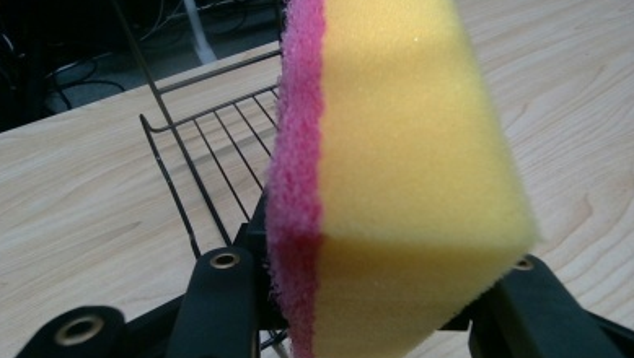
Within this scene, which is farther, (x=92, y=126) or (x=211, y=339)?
(x=92, y=126)

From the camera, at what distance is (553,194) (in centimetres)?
26.7

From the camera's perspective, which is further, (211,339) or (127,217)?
(127,217)

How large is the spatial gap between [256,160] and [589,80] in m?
0.336

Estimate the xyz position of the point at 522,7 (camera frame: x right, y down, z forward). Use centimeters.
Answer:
(26.1, -21.9, 45.1)

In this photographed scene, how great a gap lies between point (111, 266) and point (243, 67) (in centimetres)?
24.2

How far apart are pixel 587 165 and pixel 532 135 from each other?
4.7 cm

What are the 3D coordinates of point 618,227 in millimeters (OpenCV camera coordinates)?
(212, 34, 248)

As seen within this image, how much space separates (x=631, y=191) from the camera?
0.873ft

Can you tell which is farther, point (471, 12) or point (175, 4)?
point (175, 4)

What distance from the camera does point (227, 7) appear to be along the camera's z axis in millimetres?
1877

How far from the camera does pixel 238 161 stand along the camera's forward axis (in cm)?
30.2

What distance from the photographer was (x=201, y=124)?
0.332 m

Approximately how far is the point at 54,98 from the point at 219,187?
1559 mm

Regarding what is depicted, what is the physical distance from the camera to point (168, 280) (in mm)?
235

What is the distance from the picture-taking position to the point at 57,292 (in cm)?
23.3

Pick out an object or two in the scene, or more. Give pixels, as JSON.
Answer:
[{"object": "wire rack", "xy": [212, 142]}, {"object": "sponge", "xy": [393, 176]}]

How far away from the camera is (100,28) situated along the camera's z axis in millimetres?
1563
